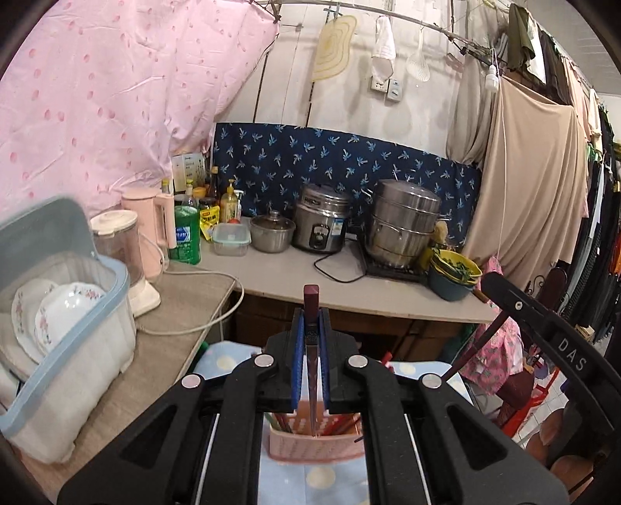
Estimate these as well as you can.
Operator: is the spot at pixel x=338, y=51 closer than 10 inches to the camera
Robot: No.
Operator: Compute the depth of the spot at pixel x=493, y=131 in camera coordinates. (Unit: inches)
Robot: 33.5 inches.
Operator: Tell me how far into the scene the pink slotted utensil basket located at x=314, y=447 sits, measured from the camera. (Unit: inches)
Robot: 10.2 inches.
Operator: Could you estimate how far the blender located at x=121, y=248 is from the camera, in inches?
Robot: 16.2 inches.
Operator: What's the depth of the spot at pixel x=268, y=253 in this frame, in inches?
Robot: 36.8 inches.
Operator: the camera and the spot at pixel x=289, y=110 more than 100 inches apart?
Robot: No.
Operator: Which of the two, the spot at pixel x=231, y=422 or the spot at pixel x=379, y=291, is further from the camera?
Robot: The spot at pixel x=379, y=291.
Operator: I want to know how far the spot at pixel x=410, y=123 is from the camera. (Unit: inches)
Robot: 42.9 inches.
